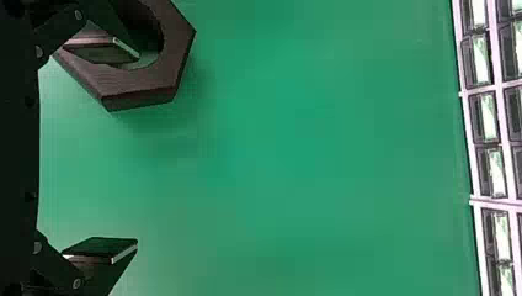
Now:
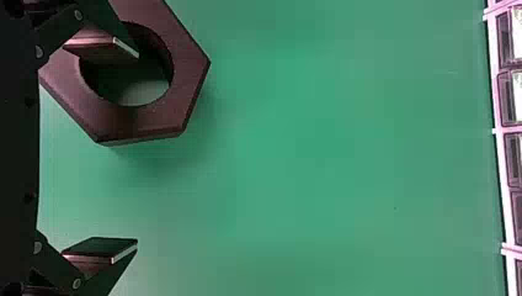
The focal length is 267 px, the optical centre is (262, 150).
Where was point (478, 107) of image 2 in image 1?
[445, 73]
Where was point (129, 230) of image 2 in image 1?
[133, 193]
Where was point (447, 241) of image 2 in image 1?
[421, 194]
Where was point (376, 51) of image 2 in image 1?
[348, 24]
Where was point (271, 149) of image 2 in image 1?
[256, 117]
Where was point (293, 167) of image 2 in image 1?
[277, 132]
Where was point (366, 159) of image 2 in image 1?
[343, 123]
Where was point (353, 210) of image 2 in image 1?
[334, 169]
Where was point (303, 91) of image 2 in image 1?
[283, 63]
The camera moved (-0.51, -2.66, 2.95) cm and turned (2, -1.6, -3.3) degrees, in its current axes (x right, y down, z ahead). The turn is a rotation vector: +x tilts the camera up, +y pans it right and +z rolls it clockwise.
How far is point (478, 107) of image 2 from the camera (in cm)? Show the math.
Same point in image 1: (445, 73)
Lens distortion: small
Corrected for the turn = (445, 73) rotated by (-2, 1.6, 3.3) degrees = (458, 93)
Disparity in x = 458 - 478 = -20 px
Pixels from centre = 458 - 262 = 196 px
Depth = (focal length · move right - pixels from centre · move ahead) / disparity = (267 · (-0.51) - 196 · 2.95) / (-20) = (-136.17 - 578.2) / (-20) = -714.37 / (-20) = 35.7 cm
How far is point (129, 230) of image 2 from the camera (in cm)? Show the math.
Same point in image 1: (133, 193)
Lens distortion: small
Corrected for the turn = (133, 193) rotated by (-2, 1.6, 3.3) degrees = (139, 195)
Disparity in y = 195 - 230 = -35 px
Pixels from centre = 195 - 150 = 45 px
Depth = (focal length · move down - pixels from centre · move ahead) / disparity = (267 · (-2.66) - 45 · 2.95) / (-35) = (-710.22 - 132.75) / (-35) = -842.97 / (-35) = 24.1 cm
